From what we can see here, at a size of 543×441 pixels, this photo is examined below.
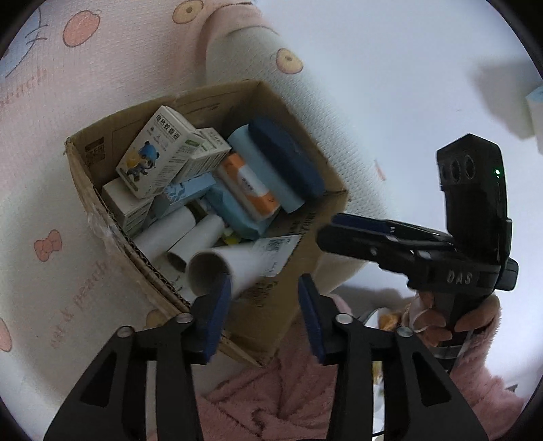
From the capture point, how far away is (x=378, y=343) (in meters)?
0.065

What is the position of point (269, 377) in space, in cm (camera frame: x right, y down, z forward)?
(0.1, 24.3, 27.7)

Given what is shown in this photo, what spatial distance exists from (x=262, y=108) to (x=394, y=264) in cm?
27.9

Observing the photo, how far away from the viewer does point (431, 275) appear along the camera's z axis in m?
0.097

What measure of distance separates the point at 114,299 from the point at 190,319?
9.18 inches

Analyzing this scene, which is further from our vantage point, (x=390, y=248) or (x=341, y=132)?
(x=341, y=132)

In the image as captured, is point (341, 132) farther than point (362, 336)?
Yes

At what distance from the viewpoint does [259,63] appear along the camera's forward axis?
0.881ft

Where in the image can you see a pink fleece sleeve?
(272,390)

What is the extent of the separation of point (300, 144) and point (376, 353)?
11.31 inches

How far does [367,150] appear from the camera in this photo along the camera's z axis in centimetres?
31.5

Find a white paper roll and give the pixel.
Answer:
[234, 268]

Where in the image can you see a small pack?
[535,115]

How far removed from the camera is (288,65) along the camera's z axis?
0.261 meters

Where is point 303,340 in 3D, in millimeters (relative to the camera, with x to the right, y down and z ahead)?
(63, 203, 337)

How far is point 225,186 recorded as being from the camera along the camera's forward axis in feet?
0.990

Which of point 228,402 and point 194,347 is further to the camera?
point 228,402

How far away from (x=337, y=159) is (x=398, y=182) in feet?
0.462

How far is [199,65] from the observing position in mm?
335

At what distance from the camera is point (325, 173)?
0.992 ft

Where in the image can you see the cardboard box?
(301, 246)
